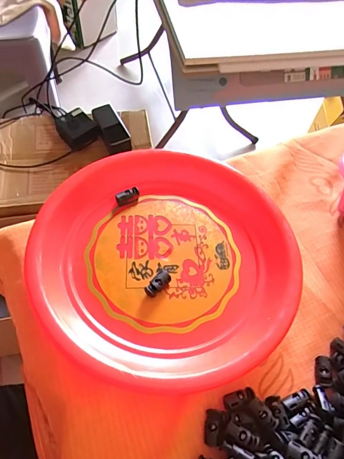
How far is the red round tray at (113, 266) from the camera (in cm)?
36.7
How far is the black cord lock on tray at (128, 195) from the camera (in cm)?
40.7
